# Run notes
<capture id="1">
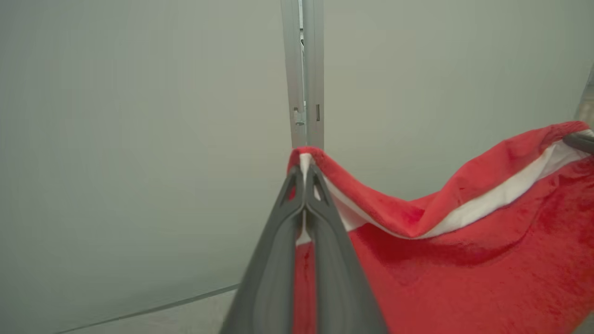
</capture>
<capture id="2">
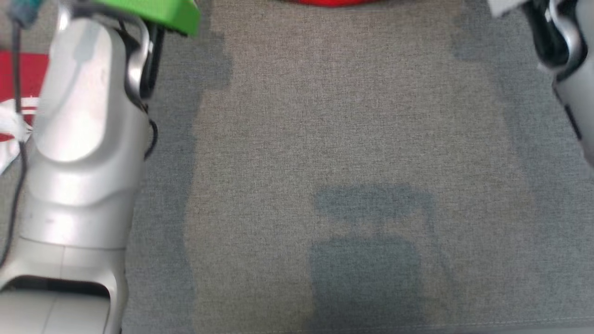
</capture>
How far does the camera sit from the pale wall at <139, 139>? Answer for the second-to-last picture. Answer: 39.3 cm
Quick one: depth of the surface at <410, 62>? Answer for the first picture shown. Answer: 48.9 cm
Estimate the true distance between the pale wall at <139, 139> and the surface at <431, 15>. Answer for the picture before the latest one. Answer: 62.1 cm
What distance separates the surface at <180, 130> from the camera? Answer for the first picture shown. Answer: 40.9 cm
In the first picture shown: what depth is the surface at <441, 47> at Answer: 49.5 cm
